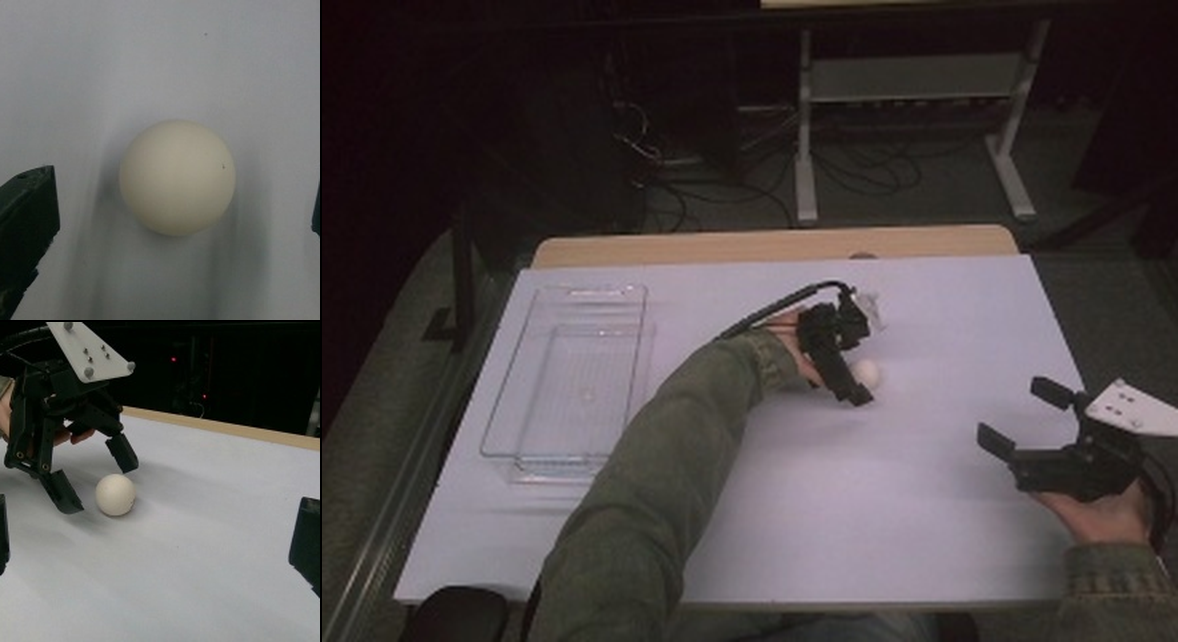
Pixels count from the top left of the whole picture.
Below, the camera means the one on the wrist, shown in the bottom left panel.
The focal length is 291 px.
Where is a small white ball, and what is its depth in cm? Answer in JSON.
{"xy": [115, 494], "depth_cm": 26.5}
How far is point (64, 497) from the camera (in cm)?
24.0
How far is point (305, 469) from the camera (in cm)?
33.4
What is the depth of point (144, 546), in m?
0.250
